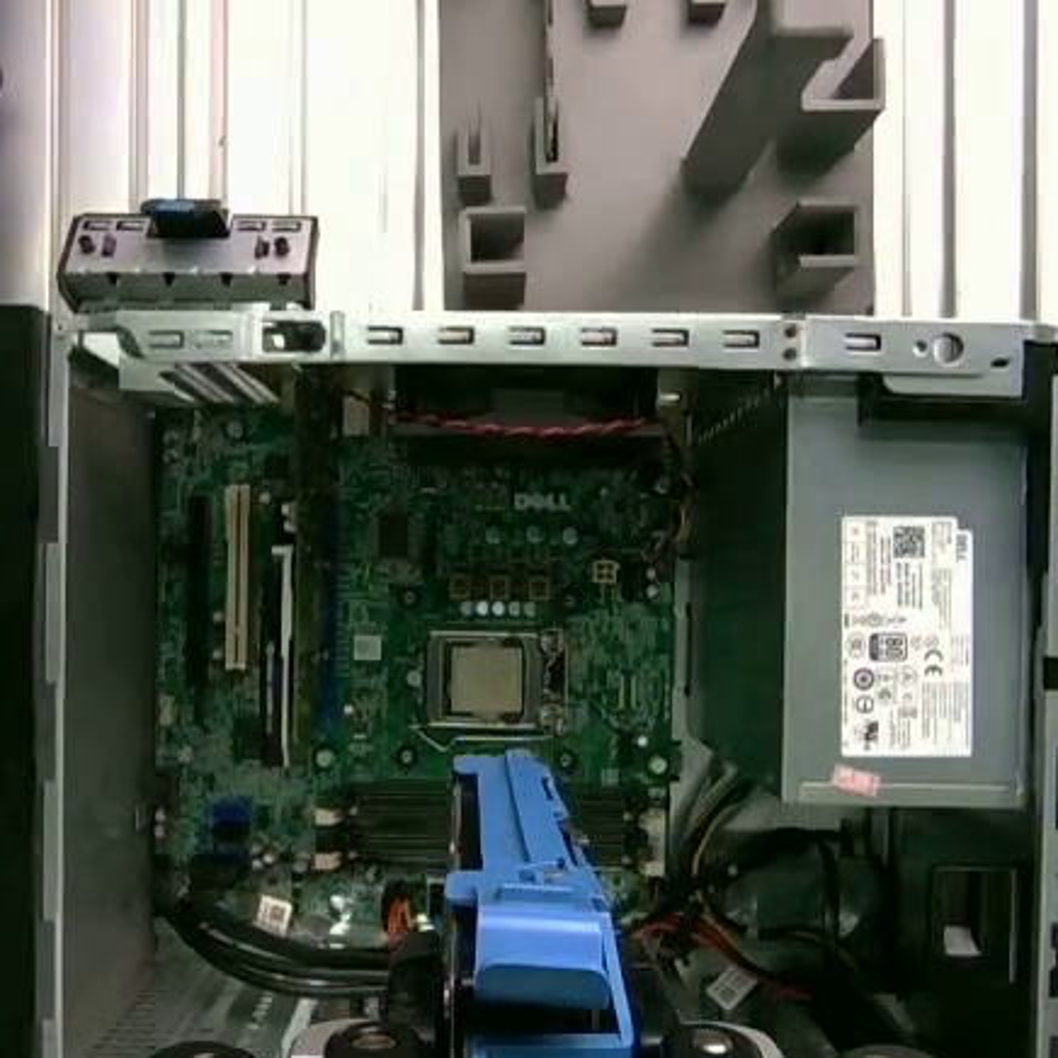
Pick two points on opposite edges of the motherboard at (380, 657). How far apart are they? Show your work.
Physical span ~ 24.1 cm
Edge pixels: (160, 654), (672, 661)
Span in pixels = sqrt((672 - 160)**2 + (661 - 654)**2) = 512 px
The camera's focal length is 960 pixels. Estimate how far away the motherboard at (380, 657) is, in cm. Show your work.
Depth = focal length * physical span / span in pixels = 960 * 24.1 / 512 = 45.2 cm
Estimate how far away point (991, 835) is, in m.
0.32
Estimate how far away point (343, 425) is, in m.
0.43
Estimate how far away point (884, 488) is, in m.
0.31
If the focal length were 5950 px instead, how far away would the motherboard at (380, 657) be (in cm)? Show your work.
Depth = focal length * physical span / span in pixels = 5950 * 24.1 / 512 = 280.1 cm
